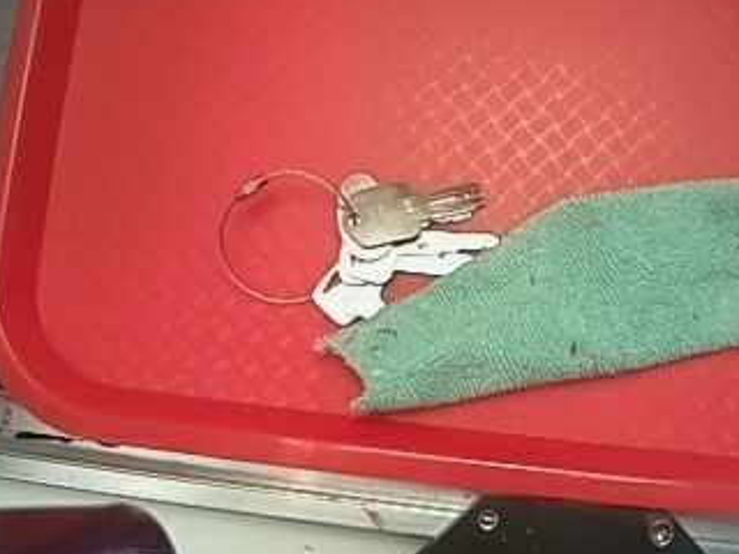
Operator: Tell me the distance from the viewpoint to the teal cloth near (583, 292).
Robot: 29.3 centimetres
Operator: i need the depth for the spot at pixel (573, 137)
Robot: 30.6 centimetres
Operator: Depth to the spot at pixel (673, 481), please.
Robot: 27.5 centimetres
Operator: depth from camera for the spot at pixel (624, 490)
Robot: 27.7 centimetres
